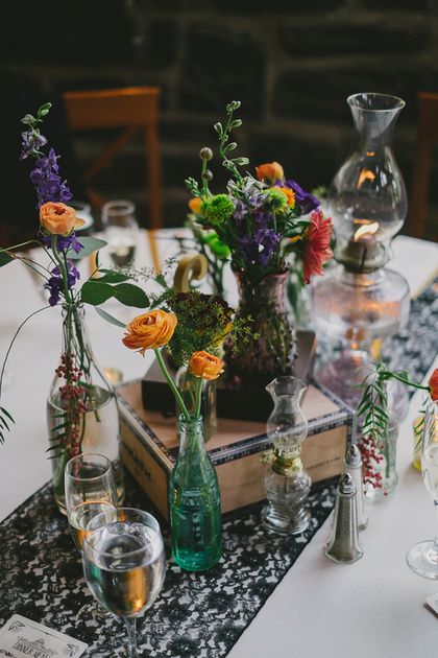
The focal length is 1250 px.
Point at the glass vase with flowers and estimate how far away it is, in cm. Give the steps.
Pixel: (261, 248)
Edge pixels: (238, 101), (282, 373)
Apparent size = sqrt((282 - 238)^2 + (373 - 101)^2) = 276 px
Real size ≈ 33.5 cm
Depth = focal length * real size / apparent size = 1250 * 33.5 / 276 = 151.7 cm
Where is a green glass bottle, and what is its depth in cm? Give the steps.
Pixel: (194, 502)
Edge pixels: (191, 419), (197, 570)
Apparent size = sqrt((197 - 191)^2 + (570 - 419)^2) = 151 px
Real size ≈ 17.7 cm
Depth = focal length * real size / apparent size = 1250 * 17.7 / 151 = 146.5 cm
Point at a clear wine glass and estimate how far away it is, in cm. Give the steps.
Pixel: (89, 503)
Edge pixels: (84, 618), (89, 453)
Apparent size = sqrt((89 - 84)^2 + (618 - 453)^2) = 165 px
Real size ≈ 19.2 cm
Depth = focal length * real size / apparent size = 1250 * 19.2 / 165 = 145.5 cm
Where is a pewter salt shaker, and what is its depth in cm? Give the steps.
Pixel: (344, 524)
Edge pixels: (343, 561), (346, 473)
Apparent size = sqrt((346 - 343)^2 + (561 - 473)^2) = 88 px
Real size ≈ 10.4 cm
Depth = focal length * real size / apparent size = 1250 * 10.4 / 88 = 147.7 cm
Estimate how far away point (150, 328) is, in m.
1.342
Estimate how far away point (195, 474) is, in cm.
144.4
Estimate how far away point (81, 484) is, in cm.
143.3
